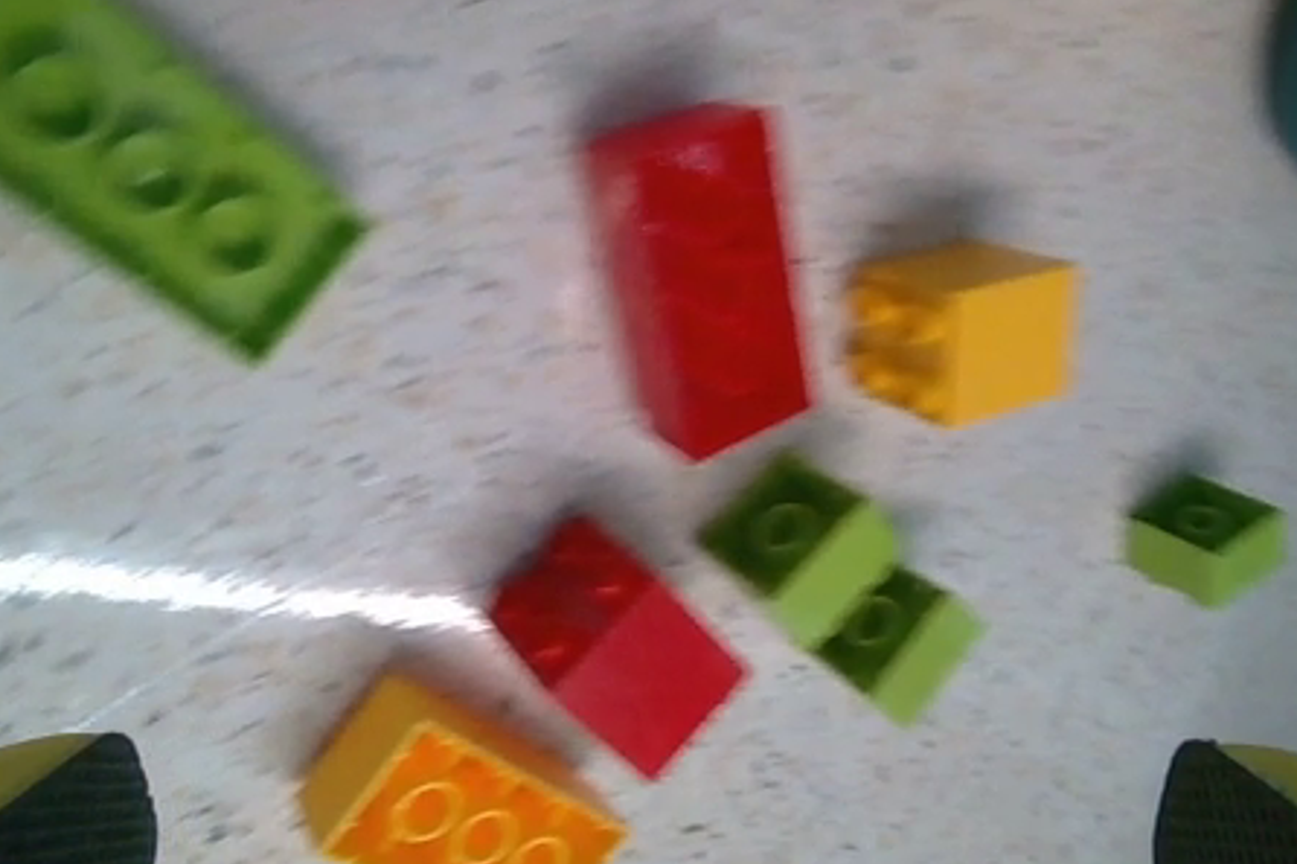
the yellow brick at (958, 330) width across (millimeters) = 51
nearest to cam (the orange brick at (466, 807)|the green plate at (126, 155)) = green plate
